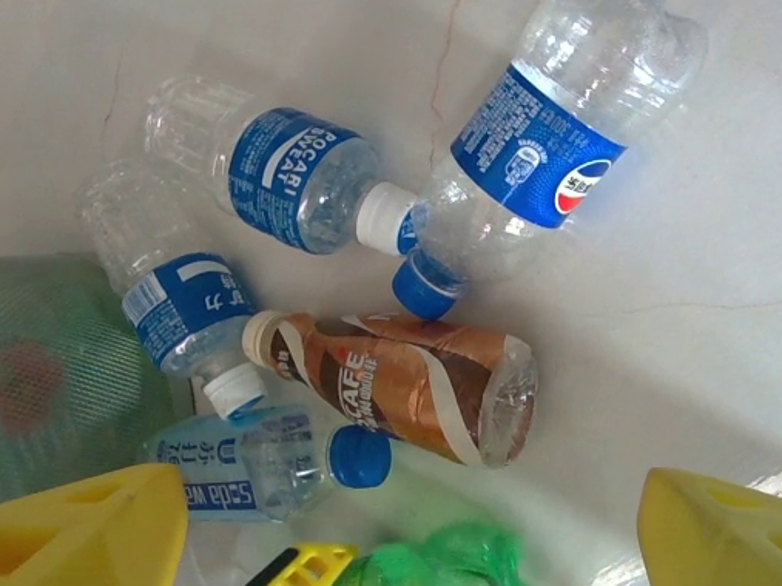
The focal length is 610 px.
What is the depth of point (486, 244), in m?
0.24
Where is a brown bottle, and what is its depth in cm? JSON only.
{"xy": [449, 387], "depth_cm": 24.5}
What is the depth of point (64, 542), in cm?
6.7
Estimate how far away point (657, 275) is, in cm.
25.6
